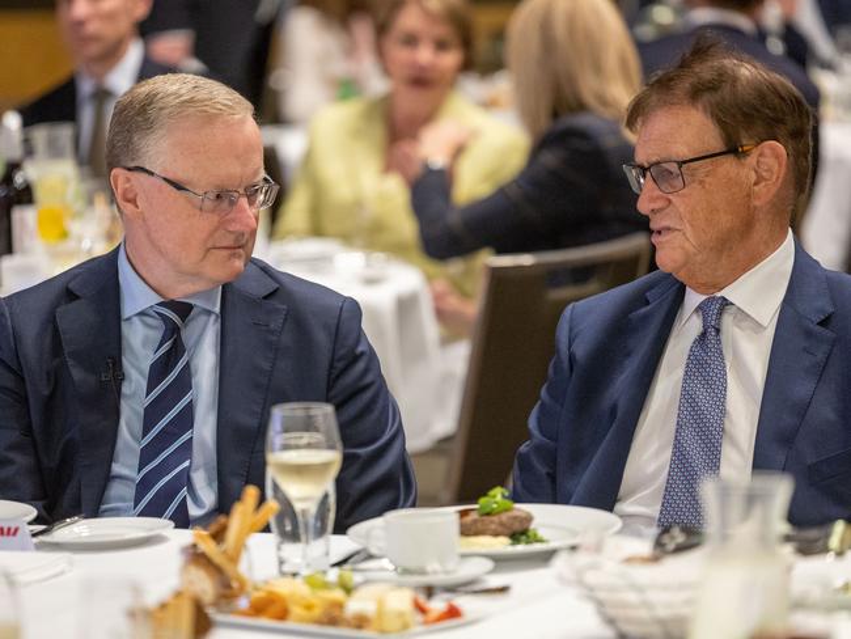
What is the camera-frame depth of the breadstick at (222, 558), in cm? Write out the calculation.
Opposite edges: (192, 535), (246, 587)
True size parallel to the image plane: about 8.4 cm
Size in pixels = sqrt((246 - 192)^2 + (587 - 535)^2) = 75 px
Focal length: about 2640 px
Distance from the camera = focal length * true size / size in pixels = 2640 * 8.4 / 75 = 295.7 cm
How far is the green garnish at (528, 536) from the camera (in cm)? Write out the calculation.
Opposite edges: (510, 541), (543, 536)
True size parallel to the image plane: about 4.3 cm
Size in pixels = sqrt((543 - 510)^2 + (541 - 536)^2) = 33 px
Distance from the camera = focal length * true size / size in pixels = 2640 * 4.3 / 33 = 344.0 cm
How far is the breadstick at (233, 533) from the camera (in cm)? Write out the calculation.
Opposite edges: (240, 502), (230, 560)
True size parallel to the image plane: about 6.7 cm
Size in pixels = sqrt((240 - 230)^2 + (560 - 502)^2) = 59 px
Distance from the camera = focal length * true size / size in pixels = 2640 * 6.7 / 59 = 299.8 cm
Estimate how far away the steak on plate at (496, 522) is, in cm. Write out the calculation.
Opposite edges: (459, 524), (533, 521)
True size parallel to the image plane: about 9.5 cm
Size in pixels = sqrt((533 - 459)^2 + (524 - 521)^2) = 74 px
Distance from the camera = focal length * true size / size in pixels = 2640 * 9.5 / 74 = 338.9 cm
